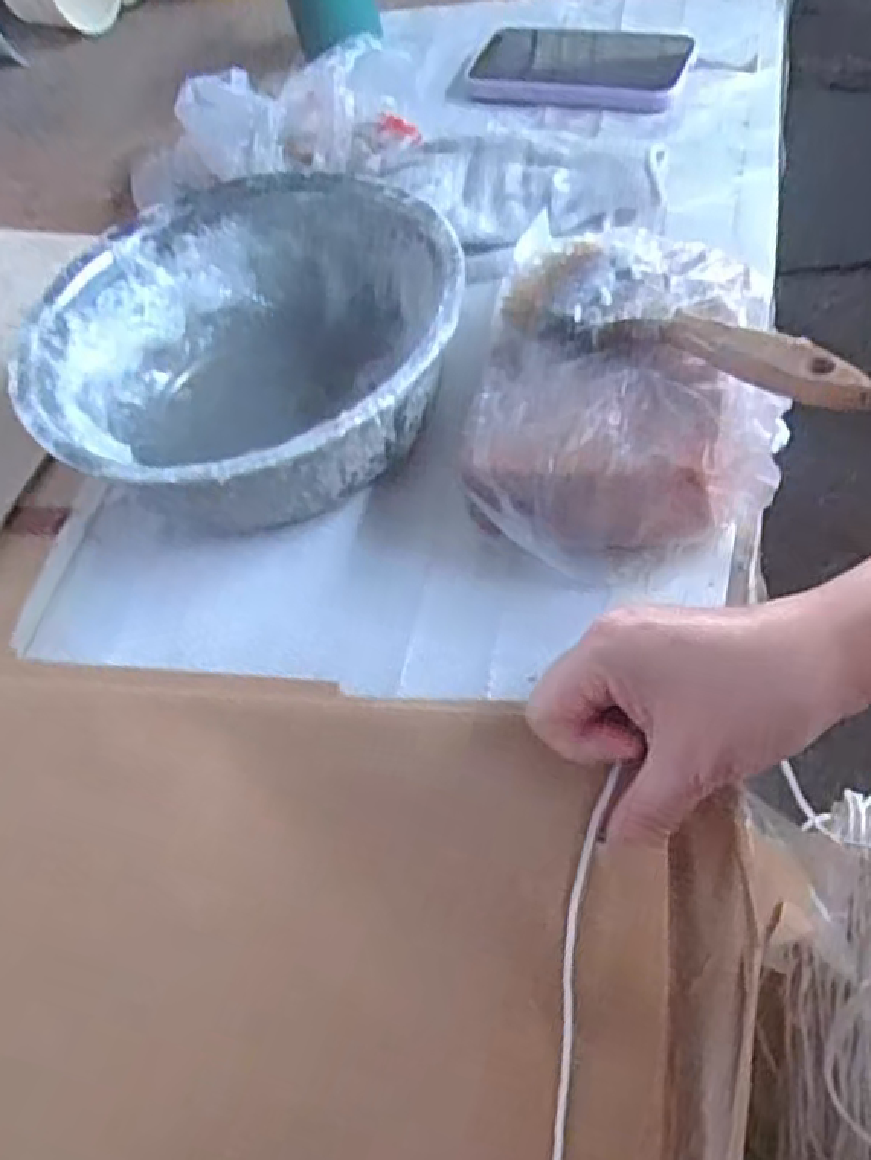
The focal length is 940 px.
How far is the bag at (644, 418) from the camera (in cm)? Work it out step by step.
Endpoints: (623, 227), (623, 576)
Real size ≈ 16.1 cm
Size in pixels = 576 - 227 = 349 px
Distance = focal length * real size / size in pixels = 940 * 16.1 / 349 = 43.4 cm
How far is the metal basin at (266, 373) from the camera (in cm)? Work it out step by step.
Endpoints: (12, 351), (446, 351)
Real size ≈ 22.1 cm
Size in pixels = 446 - 12 = 434 px
Distance = focal length * real size / size in pixels = 940 * 22.1 / 434 = 47.9 cm
